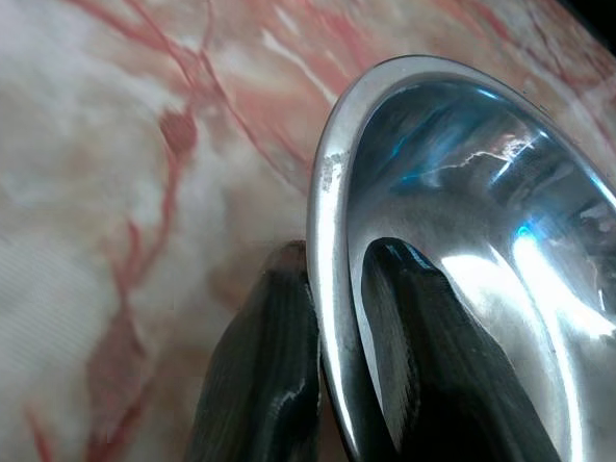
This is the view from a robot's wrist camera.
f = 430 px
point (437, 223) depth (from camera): 16.5 cm
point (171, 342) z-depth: 11.6 cm
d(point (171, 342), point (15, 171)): 6.5 cm
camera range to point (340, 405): 6.6 cm
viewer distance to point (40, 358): 9.9 cm
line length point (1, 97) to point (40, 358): 8.1 cm
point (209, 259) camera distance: 13.5 cm
